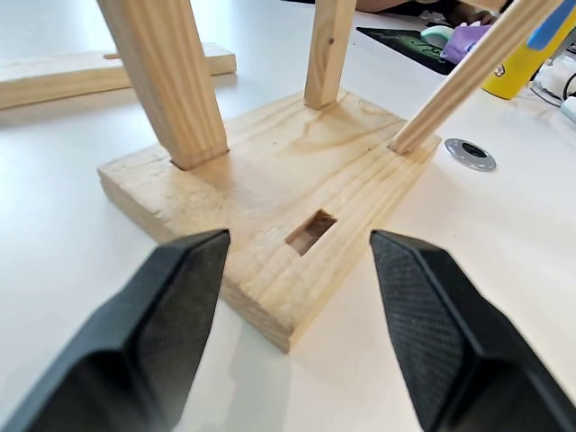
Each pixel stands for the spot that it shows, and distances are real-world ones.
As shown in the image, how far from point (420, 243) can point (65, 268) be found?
0.160 m

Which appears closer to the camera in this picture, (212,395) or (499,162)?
(212,395)

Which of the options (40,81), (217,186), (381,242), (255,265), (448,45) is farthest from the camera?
(448,45)

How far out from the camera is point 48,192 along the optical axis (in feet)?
0.524

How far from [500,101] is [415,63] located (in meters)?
0.167

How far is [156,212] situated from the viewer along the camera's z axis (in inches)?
5.38

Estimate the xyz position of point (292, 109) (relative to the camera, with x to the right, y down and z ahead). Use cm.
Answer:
(0.0, -10.4, 23.8)

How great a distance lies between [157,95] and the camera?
132 mm

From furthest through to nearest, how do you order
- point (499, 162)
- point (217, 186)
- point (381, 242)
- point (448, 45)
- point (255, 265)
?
1. point (448, 45)
2. point (499, 162)
3. point (217, 186)
4. point (255, 265)
5. point (381, 242)

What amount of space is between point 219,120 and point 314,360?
14.1 centimetres

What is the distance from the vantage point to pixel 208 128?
16.0 cm

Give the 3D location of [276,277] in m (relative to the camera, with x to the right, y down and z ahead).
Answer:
(-0.007, 0.022, 0.122)

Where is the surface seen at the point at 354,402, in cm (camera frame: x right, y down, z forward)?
(2.7, 7.5, 11.8)

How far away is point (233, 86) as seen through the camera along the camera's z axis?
298mm

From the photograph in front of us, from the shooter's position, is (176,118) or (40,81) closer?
(176,118)

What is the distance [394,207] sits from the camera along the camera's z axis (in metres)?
0.200

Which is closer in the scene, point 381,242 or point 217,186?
point 381,242

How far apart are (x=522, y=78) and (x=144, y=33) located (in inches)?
24.09

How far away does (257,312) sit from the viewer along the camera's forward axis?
11.8 centimetres

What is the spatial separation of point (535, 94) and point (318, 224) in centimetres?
70.4

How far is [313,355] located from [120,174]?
5.46 inches

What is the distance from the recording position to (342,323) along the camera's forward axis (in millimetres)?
139

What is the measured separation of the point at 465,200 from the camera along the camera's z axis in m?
0.239
